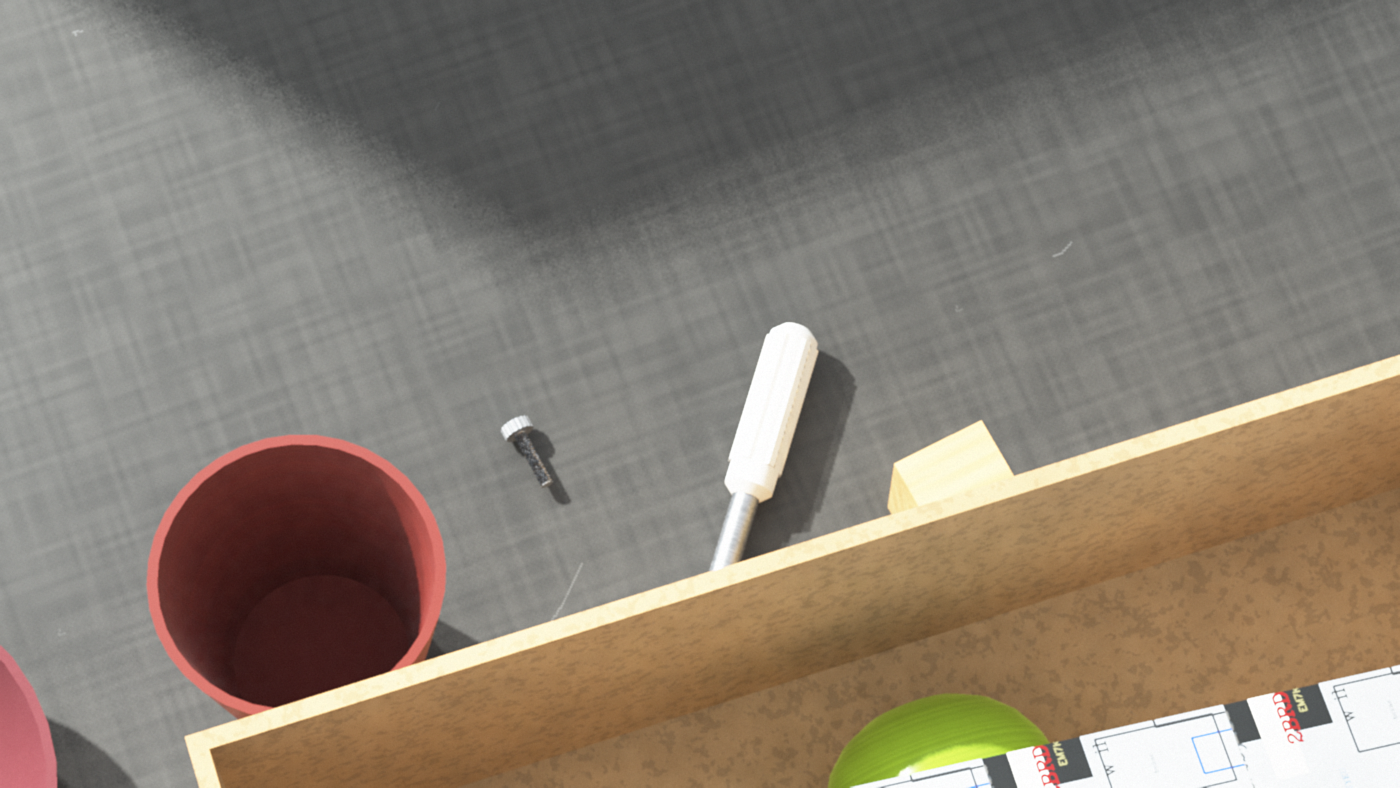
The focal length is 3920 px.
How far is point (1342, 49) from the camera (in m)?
1.271
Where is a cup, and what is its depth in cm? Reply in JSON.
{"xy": [295, 573], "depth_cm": 119.9}
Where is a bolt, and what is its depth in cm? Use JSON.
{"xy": [520, 435], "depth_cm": 121.7}
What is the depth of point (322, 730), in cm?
108.2
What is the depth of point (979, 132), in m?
1.260
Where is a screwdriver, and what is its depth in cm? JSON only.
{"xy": [765, 433], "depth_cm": 120.7}
